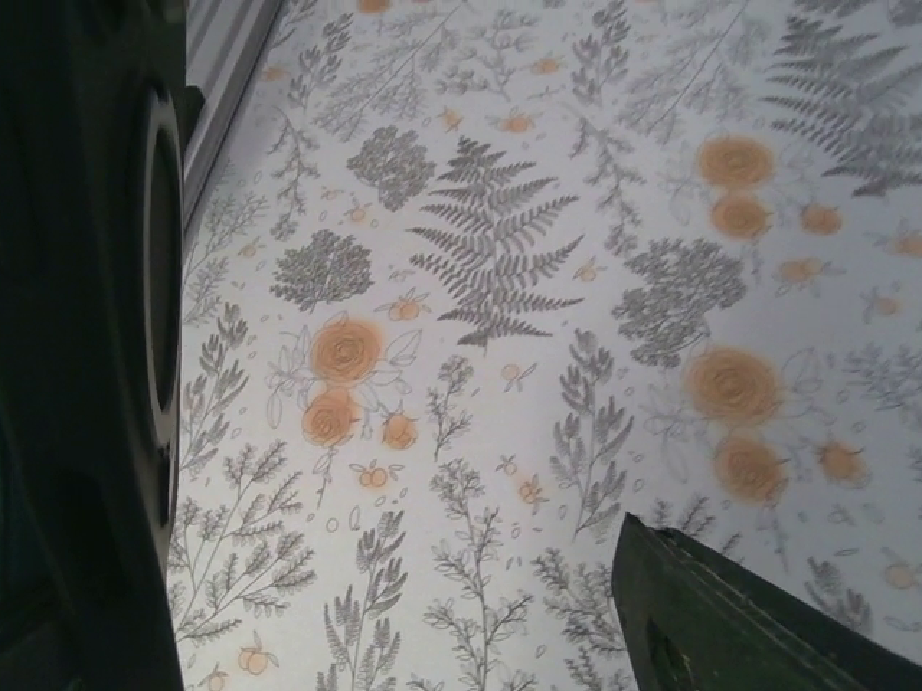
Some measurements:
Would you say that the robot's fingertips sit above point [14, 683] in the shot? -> Yes.
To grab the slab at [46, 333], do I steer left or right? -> Left, that's it.
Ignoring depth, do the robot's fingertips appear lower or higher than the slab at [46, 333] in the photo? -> The robot's fingertips are lower in the photo.
